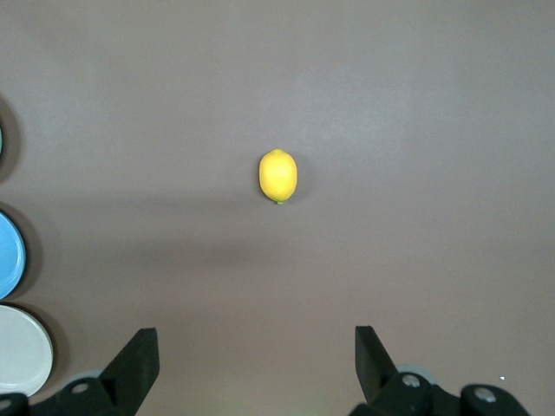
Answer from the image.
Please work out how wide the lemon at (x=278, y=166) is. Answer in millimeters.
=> Approximately 62 millimeters.
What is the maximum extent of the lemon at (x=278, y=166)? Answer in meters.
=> Approximately 0.09 meters.
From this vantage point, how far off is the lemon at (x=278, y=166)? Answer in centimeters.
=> Approximately 54 centimeters.
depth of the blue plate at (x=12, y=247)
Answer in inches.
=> Approximately 24 inches.
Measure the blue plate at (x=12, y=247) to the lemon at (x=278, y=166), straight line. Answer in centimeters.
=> Approximately 51 centimeters.
